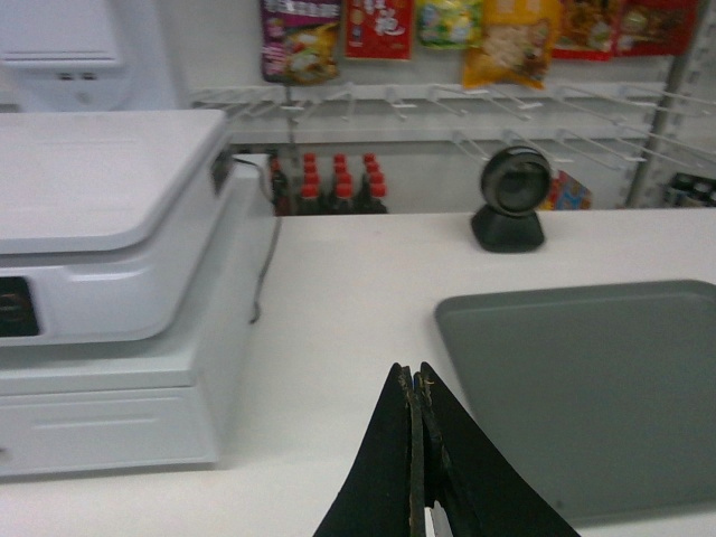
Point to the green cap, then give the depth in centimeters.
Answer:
Not found
Let me know the depth of the cash register @ (106,280). Measure in centimeters.
Answer:
About 25.3 centimetres
What's the distance from my viewpoint to point (289,497)? Measure in centimeters.
Answer:
About 31.9 centimetres
